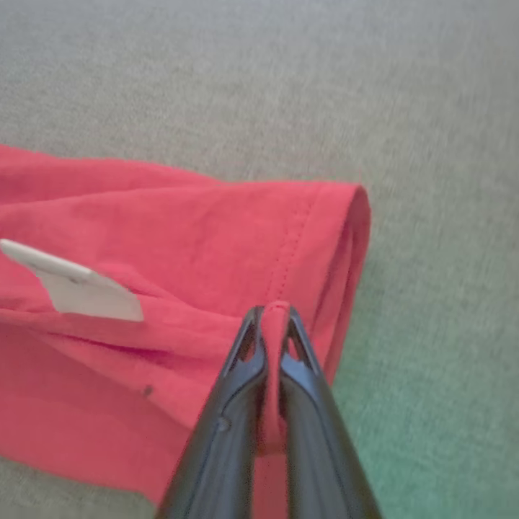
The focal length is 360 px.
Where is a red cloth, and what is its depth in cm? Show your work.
Position in the image: (73, 391)
Opposite edges: (35, 466), (87, 160)
Span in pixels = sqrt((87 - 35)**2 + (466 - 160)**2) = 310 px
True span ~ 12.9 cm
Depth = focal length * true span / span in pixels = 360 * 12.9 / 310 = 15.0 cm
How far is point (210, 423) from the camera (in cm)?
6.7
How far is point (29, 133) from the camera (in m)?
0.18
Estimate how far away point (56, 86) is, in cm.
19.5
